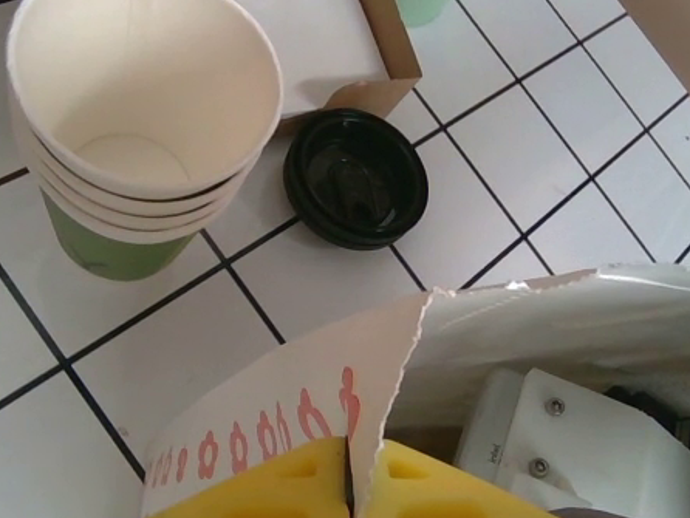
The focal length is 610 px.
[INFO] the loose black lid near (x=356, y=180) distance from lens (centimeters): 38.6
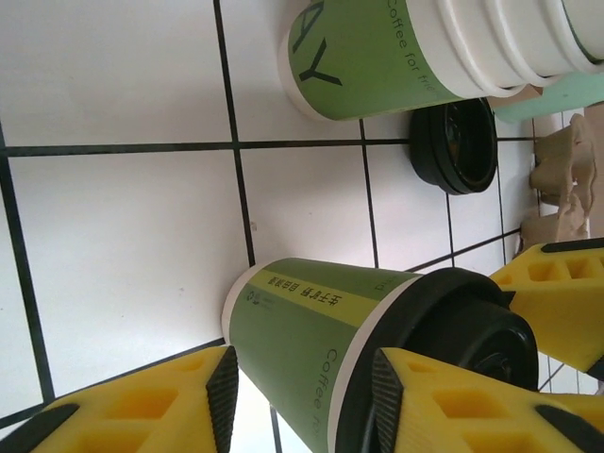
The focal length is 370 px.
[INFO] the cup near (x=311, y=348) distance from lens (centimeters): 12.1
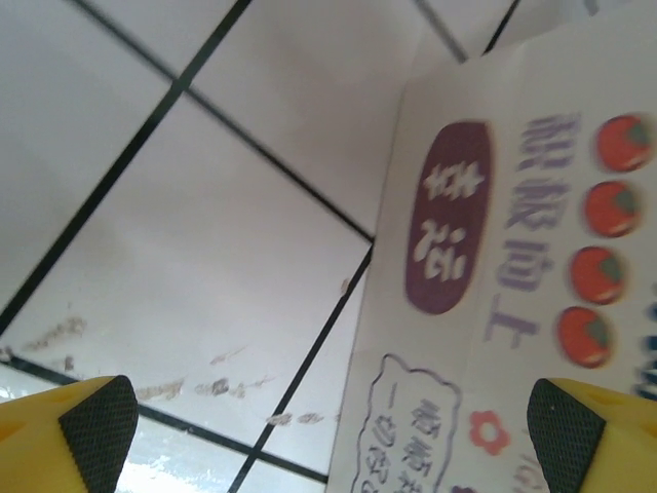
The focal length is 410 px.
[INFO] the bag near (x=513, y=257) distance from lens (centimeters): 12.4
